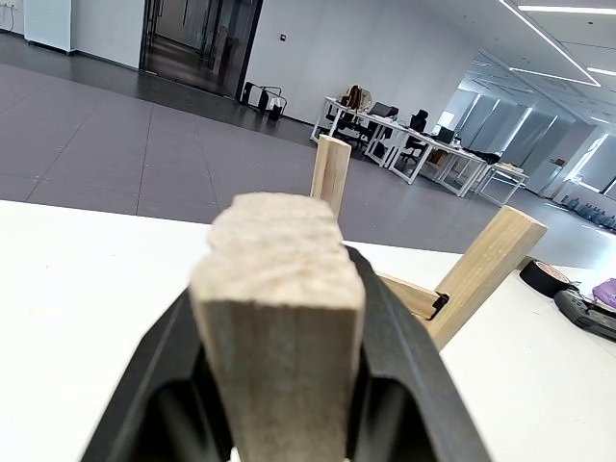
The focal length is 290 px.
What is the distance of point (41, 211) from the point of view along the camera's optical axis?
0.382 metres

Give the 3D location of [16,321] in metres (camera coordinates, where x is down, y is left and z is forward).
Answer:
(0.069, 0.260, 0.257)

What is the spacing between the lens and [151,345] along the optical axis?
5.9 centimetres

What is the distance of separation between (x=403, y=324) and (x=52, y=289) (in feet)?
1.201

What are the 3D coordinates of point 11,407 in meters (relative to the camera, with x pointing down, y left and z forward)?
(0.119, 0.216, 0.206)

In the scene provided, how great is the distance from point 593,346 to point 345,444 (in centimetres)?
82.8

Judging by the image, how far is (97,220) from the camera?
40.4 cm

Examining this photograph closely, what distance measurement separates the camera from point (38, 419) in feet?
0.680

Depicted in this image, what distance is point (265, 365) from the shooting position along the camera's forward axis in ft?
0.182

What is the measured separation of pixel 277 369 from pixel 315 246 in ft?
0.084

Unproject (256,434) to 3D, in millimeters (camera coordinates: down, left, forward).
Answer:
(41, 11, 63)

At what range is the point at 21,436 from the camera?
0.195 meters

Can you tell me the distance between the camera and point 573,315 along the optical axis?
0.673 meters

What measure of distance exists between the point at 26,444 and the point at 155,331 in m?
0.239

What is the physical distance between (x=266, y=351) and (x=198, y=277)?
19 mm

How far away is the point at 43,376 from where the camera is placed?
0.230 m

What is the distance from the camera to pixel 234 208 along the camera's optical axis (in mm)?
77
